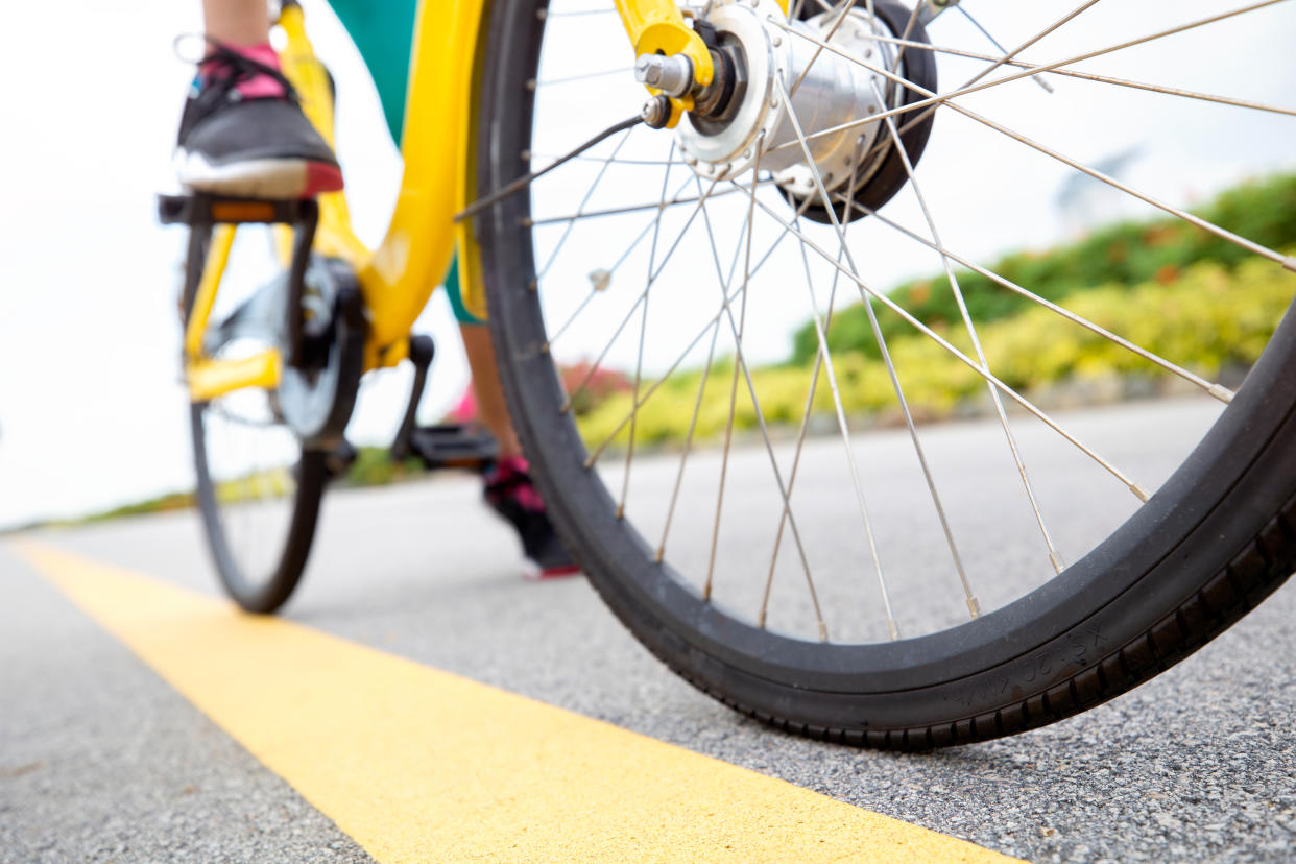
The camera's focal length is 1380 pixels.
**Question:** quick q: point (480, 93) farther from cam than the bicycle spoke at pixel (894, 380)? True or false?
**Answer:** True.

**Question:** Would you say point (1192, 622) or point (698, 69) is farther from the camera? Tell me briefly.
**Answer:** Of point (1192, 622) and point (698, 69), the more distant from the viewpoint is point (698, 69).

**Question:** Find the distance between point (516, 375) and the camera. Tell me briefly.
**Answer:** The estimated depth of point (516, 375) from the camera is 0.708 meters.

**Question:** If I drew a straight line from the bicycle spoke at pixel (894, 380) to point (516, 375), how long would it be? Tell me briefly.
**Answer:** The real-world distance between the bicycle spoke at pixel (894, 380) and point (516, 375) is approximately 0.213 meters.

